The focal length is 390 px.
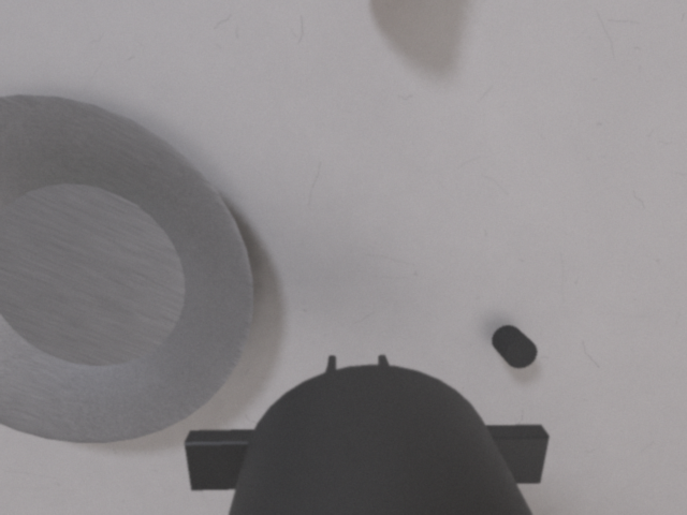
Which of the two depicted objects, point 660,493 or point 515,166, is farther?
point 660,493

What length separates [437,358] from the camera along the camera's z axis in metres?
0.222

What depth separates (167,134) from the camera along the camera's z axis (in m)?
0.182

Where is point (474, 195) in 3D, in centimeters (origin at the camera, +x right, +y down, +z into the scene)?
(6.7, -3.2, 19.8)

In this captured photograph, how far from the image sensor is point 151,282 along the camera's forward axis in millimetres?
196

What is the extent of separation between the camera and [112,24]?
168 millimetres

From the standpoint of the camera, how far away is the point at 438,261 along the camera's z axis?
0.677ft

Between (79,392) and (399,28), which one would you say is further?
(79,392)

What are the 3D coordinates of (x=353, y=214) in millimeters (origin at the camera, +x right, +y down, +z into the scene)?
(5, -22, 197)

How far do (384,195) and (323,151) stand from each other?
0.037m

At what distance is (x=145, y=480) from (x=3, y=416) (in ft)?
0.275

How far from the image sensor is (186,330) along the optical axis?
0.201m

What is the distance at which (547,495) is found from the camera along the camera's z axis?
255 mm

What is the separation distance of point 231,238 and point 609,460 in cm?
27.3

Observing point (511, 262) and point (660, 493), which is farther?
point (660, 493)

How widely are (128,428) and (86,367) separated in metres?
0.040

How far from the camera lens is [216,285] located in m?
0.190
